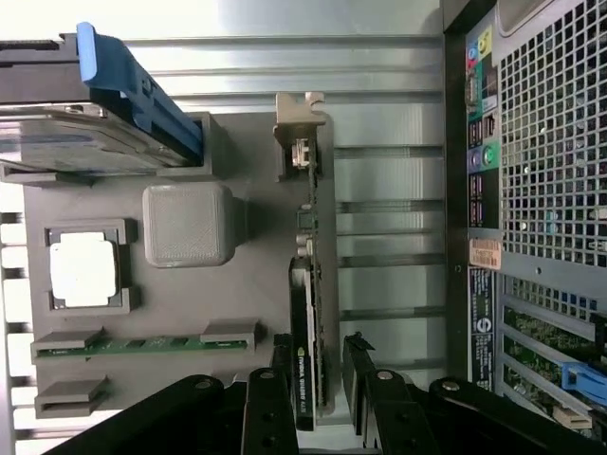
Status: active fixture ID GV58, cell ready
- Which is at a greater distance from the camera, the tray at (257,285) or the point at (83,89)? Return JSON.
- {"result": "tray at (257,285)"}
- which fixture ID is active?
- GV58
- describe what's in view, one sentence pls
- A black gripper is at a graphics card standing upright in a grey fixture that also holds other computer parts, with an open PC case on the right.
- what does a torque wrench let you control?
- How tightly a fastener is turned
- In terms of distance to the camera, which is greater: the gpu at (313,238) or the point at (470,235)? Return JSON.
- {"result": "point at (470,235)"}
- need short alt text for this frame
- Computer parts laid out in a grey holder beside a PC case, seen from above a robot gripper.
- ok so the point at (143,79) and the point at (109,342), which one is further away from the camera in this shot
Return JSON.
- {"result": "point at (109,342)"}
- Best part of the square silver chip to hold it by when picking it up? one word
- Edges
